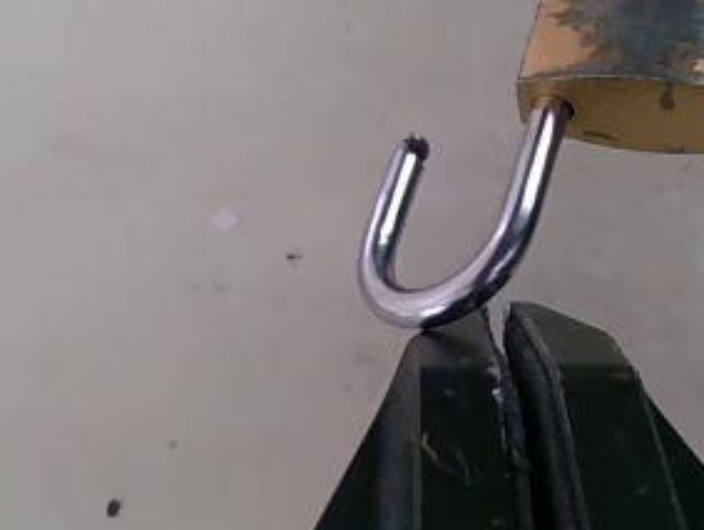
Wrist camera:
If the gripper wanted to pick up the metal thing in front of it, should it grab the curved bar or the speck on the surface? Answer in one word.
Bar

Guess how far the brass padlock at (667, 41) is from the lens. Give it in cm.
9.3 cm.

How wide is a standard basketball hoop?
A standard basketball hoop is 18 inches, or about 46 centimetres, across on the inside.

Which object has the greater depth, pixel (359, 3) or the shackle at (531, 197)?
Pixel (359, 3).

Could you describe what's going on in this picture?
An open padlock with a worn brass-coloured body and a shiny metal shackle lies on a plain greyish surface. The dark jaws of a gripper reach in from the bottom, close to the curve of the shackle. A few small dark specks are scattered on the surface.

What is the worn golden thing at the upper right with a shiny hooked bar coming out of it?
An open padlock

